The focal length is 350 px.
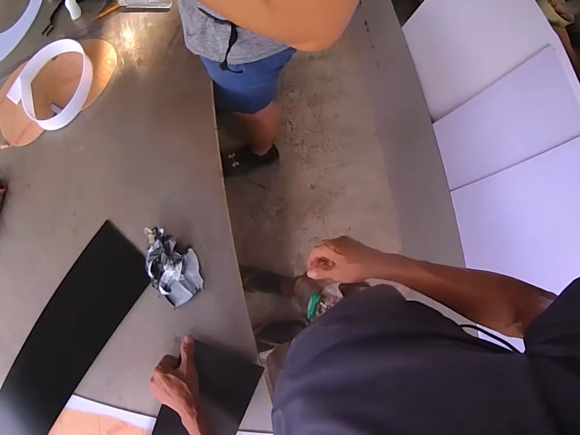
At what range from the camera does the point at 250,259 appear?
55.22 inches

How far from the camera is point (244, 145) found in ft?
4.661

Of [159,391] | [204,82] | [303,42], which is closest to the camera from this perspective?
[303,42]

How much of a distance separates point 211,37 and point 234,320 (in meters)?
0.503

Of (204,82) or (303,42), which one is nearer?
(303,42)

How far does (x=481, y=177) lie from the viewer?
1.086 meters

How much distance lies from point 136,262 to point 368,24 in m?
1.514

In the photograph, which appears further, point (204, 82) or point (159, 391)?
point (204, 82)

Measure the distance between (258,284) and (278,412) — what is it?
0.926 metres

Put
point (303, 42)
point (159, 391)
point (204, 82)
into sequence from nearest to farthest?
point (303, 42) < point (159, 391) < point (204, 82)

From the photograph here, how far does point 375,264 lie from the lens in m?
0.497

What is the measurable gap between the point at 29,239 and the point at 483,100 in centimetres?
132.7

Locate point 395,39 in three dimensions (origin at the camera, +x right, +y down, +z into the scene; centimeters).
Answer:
(45.3, -78.7, 136.2)

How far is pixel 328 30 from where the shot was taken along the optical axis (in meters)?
0.348

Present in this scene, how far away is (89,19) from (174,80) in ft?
1.138

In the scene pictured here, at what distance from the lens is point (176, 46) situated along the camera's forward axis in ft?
2.310

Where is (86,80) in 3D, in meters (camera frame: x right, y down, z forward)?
(-0.457, -0.283, 0.638)

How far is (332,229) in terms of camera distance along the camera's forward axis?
1.478m

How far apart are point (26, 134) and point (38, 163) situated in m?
0.092

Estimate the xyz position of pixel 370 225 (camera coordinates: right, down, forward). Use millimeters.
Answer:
(342, 36, 1484)

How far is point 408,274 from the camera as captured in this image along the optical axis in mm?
467

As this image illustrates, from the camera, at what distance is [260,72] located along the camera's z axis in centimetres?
65.5
